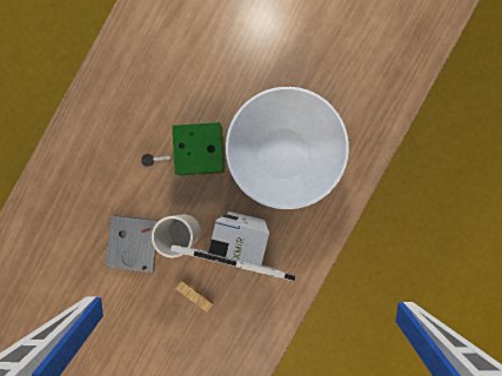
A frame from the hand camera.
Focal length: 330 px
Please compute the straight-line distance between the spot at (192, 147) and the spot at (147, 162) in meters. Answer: 0.098 meters
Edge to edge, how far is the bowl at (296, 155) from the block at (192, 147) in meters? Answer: 0.015 meters
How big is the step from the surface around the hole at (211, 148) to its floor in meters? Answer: 0.021 meters
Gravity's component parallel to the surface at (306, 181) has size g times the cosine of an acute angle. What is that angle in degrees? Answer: 48°
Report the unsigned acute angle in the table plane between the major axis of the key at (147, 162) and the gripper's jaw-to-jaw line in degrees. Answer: 7°
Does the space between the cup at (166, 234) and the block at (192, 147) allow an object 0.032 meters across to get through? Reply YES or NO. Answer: YES
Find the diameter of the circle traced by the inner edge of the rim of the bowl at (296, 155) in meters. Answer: 0.179 meters
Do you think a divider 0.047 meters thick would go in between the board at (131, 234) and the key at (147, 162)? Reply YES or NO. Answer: YES
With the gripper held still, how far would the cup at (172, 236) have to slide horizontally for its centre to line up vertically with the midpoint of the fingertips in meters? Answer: 0.125 meters
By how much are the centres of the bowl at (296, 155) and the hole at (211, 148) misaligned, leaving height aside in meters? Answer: 0.120 meters
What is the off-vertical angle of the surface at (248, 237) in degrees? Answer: 90°
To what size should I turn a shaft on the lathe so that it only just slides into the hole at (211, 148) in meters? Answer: 0.014 meters
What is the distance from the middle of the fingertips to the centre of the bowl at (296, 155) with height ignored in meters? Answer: 0.123 meters
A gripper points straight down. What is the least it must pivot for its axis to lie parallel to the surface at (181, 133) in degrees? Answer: 90°
